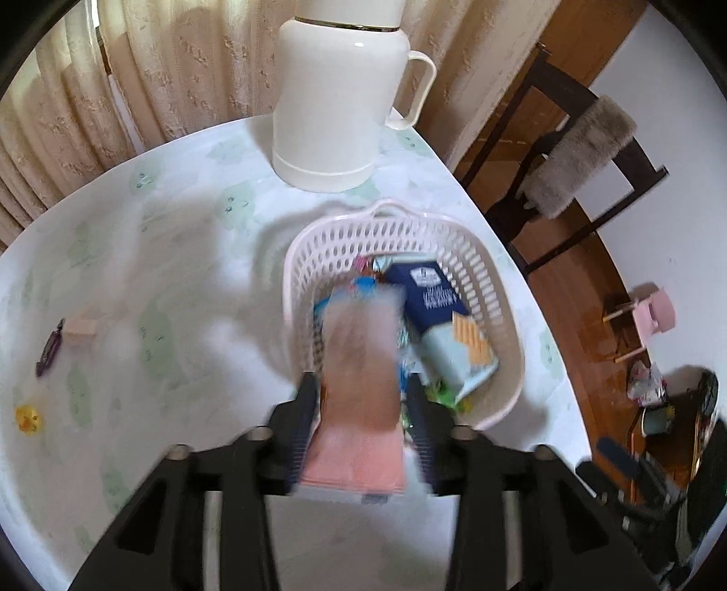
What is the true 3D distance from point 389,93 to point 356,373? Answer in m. 0.238 metres
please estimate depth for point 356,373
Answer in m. 0.116 metres
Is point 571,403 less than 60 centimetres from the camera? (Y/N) Y
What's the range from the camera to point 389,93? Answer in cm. 19.8 centimetres
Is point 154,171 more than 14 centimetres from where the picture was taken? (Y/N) Y
